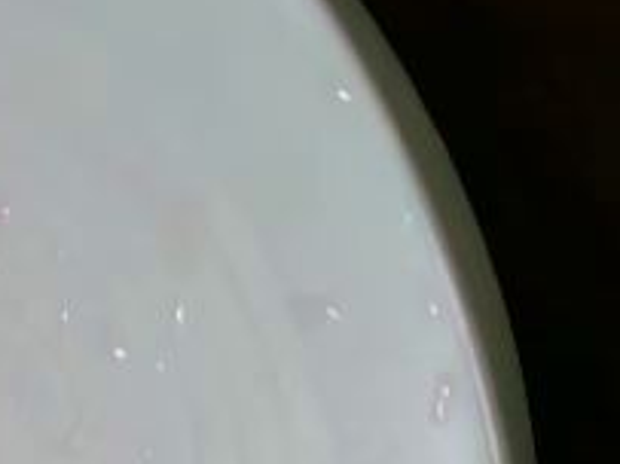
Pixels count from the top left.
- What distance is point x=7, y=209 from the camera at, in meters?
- ~0.159 m
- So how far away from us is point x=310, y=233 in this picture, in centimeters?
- ~12.9 cm
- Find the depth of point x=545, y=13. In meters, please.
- ~0.118 m
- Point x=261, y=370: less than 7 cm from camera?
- No
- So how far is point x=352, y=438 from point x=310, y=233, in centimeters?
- ~2.7 cm
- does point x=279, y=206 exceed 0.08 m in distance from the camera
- Yes
